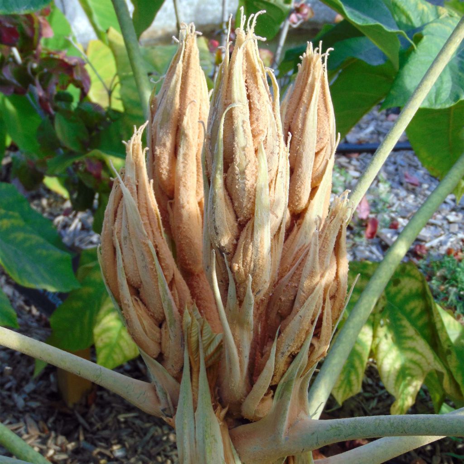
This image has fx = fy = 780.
Looking at the pointed flower bud near 182,162, how wide is it?
roughly 4 centimetres
In terms of depth, which comes first from the camera: the large green leaf near 400,341 or the pointed flower bud near 182,162?
the pointed flower bud
What's the camera's distance to the black irrigation hose near 369,147?
roughly 125 centimetres
The pointed flower bud near 182,162 length?
roughly 21 centimetres
